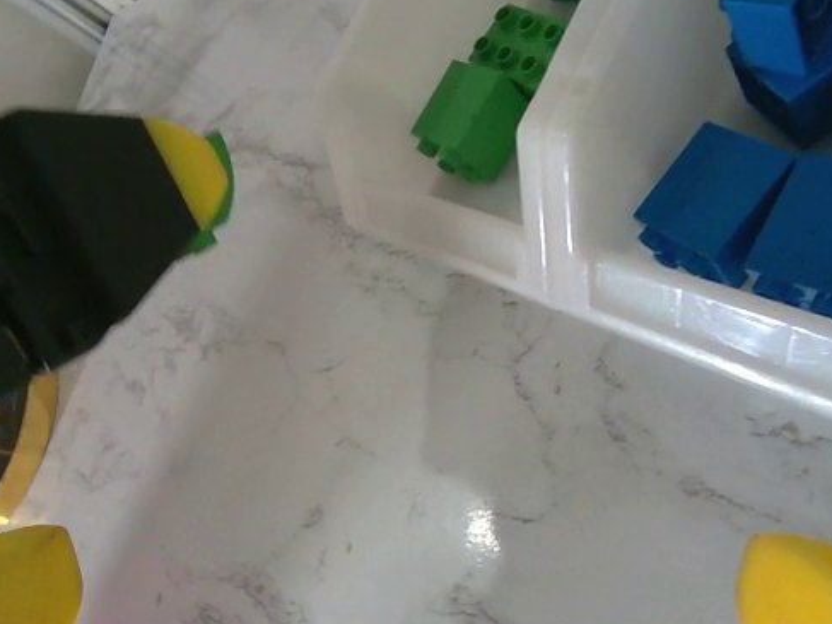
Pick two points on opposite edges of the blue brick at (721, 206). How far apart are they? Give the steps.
Actual span: about 3.3 cm
Endpoints: (660, 182), (761, 223)
Apparent span = sqrt((761 - 660)^2 + (223 - 182)^2) = 109 px
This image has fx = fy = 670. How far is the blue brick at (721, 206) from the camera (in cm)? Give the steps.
Depth = focal length * actual span / apparent span = 670 * 3.3 / 109 = 20.3 cm
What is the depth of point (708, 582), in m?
0.205
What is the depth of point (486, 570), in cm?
25.1
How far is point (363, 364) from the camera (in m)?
0.323
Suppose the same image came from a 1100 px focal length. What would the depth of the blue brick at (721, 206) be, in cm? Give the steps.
Depth = focal length * actual span / apparent span = 1100 * 3.3 / 109 = 33.3 cm
